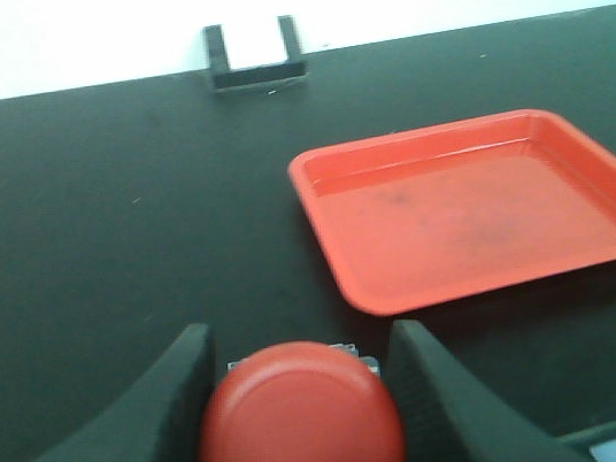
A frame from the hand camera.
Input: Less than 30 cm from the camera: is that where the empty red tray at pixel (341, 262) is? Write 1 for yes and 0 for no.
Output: 0
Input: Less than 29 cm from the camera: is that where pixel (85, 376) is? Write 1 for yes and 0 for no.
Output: 0
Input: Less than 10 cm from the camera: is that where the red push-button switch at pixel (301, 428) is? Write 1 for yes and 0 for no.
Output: 1
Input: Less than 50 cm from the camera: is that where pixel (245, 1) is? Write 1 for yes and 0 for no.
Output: 0
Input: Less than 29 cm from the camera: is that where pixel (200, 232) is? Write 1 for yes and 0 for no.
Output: 0
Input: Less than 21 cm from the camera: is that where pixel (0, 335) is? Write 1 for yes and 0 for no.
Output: 0
